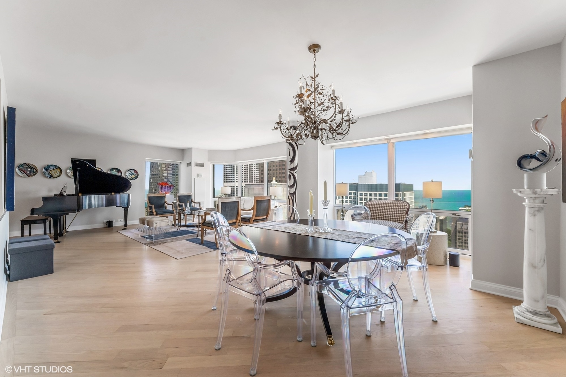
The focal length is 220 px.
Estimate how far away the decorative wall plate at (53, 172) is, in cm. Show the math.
Opposite edges: (42, 171), (62, 171)
Actual span ≈ 53.5 cm
Span in pixels = 62 - 42 = 20 px
Depth = focal length × actual span / span in pixels = 220 × 53.5 / 20 = 588.5 cm
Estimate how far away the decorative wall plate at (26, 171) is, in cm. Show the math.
Opposite edges: (15, 169), (37, 171)
Actual span ≈ 55.6 cm
Span in pixels = √((37 - 15)² + (171 - 169)²) = 22 px
Depth = focal length × actual span / span in pixels = 220 × 55.6 / 22 = 556.0 cm
